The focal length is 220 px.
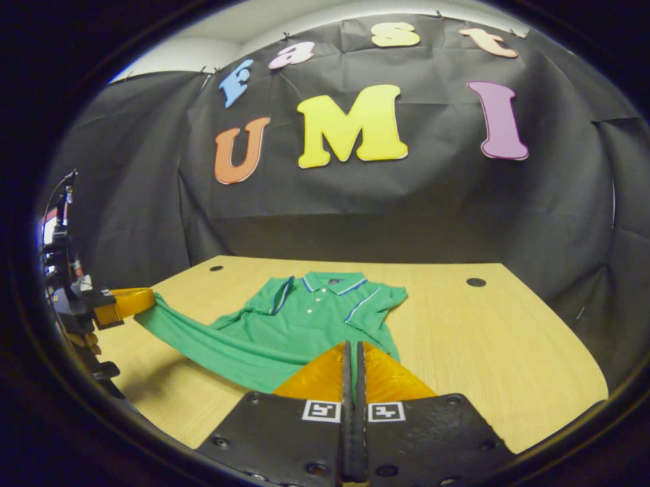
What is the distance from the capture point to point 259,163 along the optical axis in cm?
60.2

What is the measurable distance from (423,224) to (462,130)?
0.304 metres

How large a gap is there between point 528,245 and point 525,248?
1.4 centimetres

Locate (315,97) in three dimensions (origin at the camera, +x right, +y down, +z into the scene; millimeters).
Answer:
(-49, -478, 492)

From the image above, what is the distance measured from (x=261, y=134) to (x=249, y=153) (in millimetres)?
81

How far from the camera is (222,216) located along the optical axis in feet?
2.286

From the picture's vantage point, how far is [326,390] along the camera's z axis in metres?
0.076

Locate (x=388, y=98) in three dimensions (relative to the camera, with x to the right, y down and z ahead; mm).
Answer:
(147, -438, 429)

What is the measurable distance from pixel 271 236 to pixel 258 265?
0.105m

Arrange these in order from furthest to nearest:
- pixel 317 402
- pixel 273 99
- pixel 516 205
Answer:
pixel 273 99 > pixel 516 205 > pixel 317 402

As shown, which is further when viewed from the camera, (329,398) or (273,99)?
(273,99)

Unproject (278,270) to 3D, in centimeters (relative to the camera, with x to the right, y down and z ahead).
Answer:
(-12.0, 7.8, 54.2)

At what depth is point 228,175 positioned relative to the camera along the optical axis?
0.646 meters

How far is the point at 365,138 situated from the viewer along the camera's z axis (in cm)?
47.7

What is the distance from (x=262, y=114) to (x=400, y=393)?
0.779 m

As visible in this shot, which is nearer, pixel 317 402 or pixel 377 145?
pixel 317 402

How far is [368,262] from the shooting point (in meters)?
0.551

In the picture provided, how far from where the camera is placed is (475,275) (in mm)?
403

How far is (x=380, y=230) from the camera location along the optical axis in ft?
1.685

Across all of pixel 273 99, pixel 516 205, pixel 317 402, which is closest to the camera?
pixel 317 402

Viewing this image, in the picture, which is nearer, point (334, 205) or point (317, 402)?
point (317, 402)

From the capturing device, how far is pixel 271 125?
569mm

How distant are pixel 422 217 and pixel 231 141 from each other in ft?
2.145
